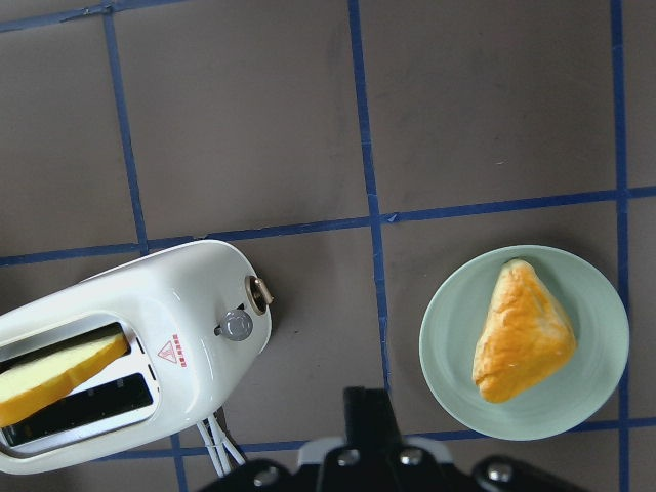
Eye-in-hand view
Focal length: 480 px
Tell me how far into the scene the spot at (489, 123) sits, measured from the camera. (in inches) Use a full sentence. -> The picture puts the spot at (489, 123) at a depth of 18.0 inches.
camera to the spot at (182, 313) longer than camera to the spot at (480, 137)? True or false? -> False
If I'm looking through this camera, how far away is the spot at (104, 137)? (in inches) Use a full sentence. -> The distance between the lens and the spot at (104, 137) is 19.3 inches.
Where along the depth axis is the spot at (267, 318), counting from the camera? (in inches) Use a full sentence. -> Along the camera's viewing axis, the spot at (267, 318) is 18.8 inches out.
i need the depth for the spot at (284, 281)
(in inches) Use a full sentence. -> Judging by eye, the spot at (284, 281) is 19.7 inches from the camera.
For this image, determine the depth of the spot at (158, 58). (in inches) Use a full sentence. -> In camera coordinates, the spot at (158, 58) has a depth of 18.7 inches.
